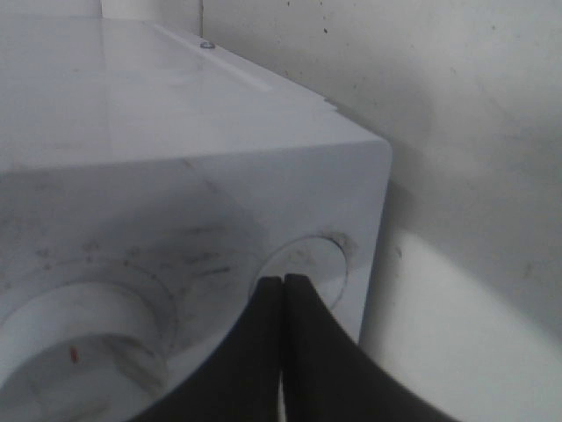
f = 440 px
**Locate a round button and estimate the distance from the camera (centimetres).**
(x=308, y=260), 13.4 cm

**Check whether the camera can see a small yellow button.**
Nope

